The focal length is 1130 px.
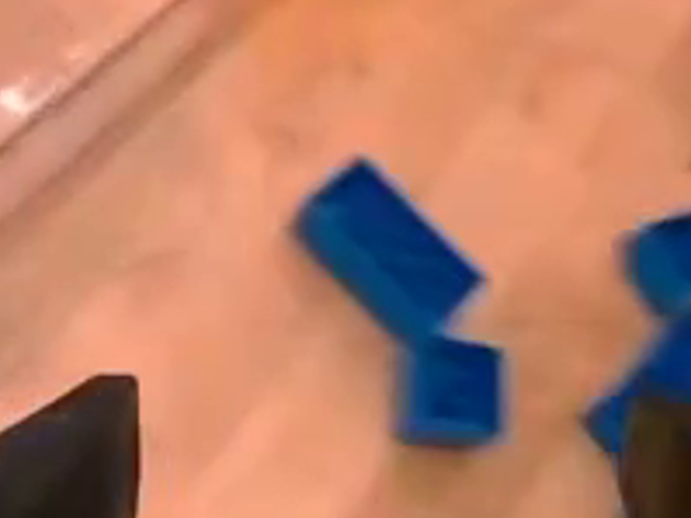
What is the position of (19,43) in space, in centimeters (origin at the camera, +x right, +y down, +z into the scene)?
(-11.8, -7.8, 40.0)

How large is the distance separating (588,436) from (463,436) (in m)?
0.063

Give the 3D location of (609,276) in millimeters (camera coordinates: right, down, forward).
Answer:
(104, 7, 453)

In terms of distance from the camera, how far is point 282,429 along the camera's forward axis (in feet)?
1.219

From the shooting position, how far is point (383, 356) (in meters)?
0.398

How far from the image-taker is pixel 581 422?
41.7 centimetres

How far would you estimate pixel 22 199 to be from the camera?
37.3cm

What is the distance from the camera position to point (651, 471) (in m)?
0.104

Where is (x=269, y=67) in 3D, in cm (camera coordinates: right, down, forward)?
(-3.0, -7.4, 43.7)

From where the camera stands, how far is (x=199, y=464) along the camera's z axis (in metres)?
0.356

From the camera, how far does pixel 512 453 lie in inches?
15.75

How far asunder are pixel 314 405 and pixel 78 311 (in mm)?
85

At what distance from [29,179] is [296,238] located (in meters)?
0.096

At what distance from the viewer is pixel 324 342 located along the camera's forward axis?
1.287ft

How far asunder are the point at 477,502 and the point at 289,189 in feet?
0.426

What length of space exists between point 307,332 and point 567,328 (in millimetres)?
106

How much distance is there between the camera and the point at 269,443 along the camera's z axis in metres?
0.368
